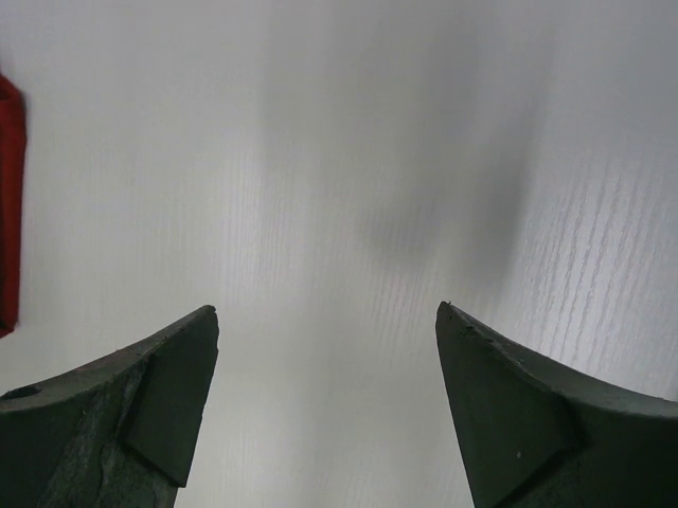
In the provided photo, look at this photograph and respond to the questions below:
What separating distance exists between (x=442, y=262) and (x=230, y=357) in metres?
0.158

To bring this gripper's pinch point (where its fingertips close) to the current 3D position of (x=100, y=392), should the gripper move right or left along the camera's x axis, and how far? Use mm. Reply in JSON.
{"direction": "left", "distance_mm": 39}

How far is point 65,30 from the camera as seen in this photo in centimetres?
27.3

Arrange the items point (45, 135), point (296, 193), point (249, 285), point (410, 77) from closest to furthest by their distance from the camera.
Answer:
point (410, 77) < point (296, 193) < point (249, 285) < point (45, 135)

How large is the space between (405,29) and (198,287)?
0.199 meters

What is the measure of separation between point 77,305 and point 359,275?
0.791ft

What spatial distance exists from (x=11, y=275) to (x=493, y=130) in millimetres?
387

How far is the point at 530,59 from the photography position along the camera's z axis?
184mm

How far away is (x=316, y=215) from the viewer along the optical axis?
9.34 inches

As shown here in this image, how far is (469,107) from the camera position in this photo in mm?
197

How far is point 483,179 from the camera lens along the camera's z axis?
202 mm

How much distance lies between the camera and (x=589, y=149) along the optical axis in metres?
0.183

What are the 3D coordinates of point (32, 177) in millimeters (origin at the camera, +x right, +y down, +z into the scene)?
(-235, -62, 315)

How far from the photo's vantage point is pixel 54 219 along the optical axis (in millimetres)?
316

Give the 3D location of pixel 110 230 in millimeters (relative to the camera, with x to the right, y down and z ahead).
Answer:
(-165, -20, 297)

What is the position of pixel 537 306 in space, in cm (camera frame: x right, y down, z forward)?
(9.9, 2.4, 20.5)

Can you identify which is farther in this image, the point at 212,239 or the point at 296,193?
the point at 212,239

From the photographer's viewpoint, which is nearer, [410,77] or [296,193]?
[410,77]

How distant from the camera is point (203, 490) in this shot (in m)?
0.326

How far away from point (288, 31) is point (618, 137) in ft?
0.553

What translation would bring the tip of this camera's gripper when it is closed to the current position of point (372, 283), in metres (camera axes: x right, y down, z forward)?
(0.023, -0.006, 0.085)

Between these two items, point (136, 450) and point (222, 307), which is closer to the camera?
point (136, 450)

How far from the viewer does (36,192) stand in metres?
0.316

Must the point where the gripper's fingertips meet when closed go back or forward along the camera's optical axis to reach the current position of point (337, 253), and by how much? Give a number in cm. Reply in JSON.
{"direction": "forward", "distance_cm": 8.9}

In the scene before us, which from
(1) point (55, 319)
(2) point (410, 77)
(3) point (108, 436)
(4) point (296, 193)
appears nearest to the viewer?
(3) point (108, 436)

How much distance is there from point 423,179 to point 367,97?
0.051m

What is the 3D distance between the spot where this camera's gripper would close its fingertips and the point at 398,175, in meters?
0.098
